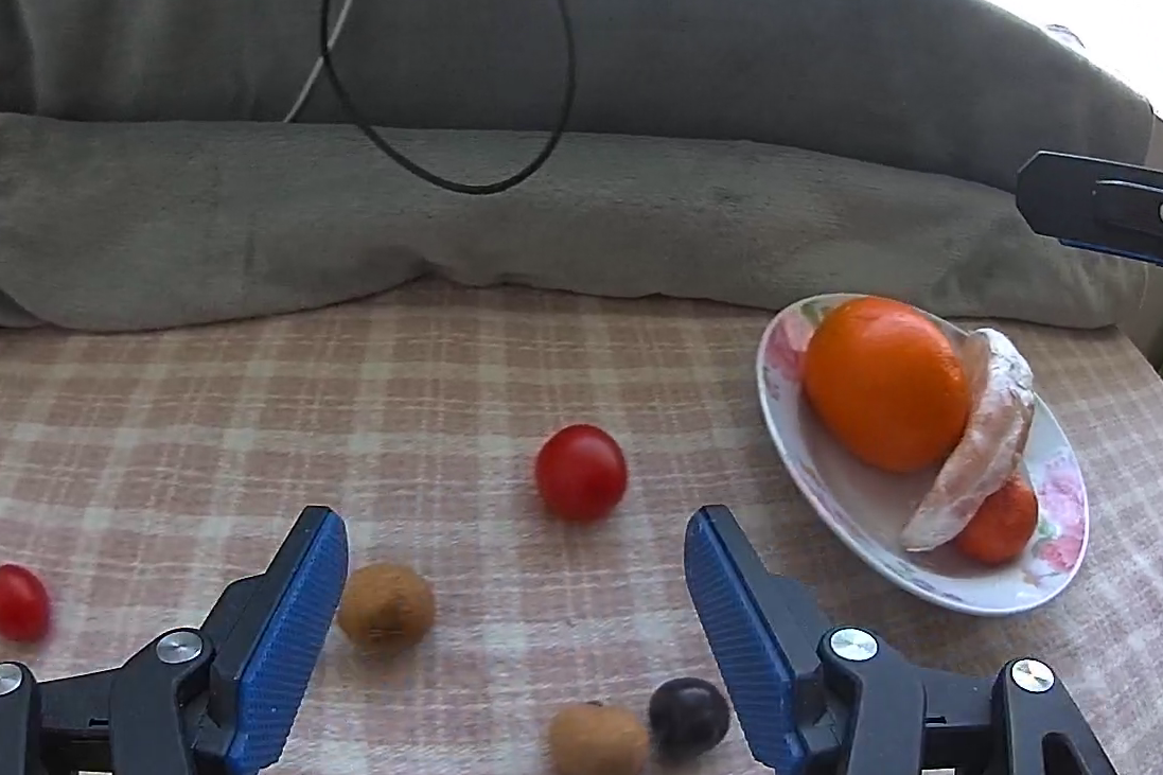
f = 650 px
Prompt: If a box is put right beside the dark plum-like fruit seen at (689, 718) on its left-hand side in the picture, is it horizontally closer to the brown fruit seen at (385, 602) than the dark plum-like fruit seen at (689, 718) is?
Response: Yes

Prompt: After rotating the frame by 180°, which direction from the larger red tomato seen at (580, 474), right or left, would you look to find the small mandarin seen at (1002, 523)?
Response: Left

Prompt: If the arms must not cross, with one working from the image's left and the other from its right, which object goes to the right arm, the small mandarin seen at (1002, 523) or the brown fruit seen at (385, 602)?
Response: The small mandarin

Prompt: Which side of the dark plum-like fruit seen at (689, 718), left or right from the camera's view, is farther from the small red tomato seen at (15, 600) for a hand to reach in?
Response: Right

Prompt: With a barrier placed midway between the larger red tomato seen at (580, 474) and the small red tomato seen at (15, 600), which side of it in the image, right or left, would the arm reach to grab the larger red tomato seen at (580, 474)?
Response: Right

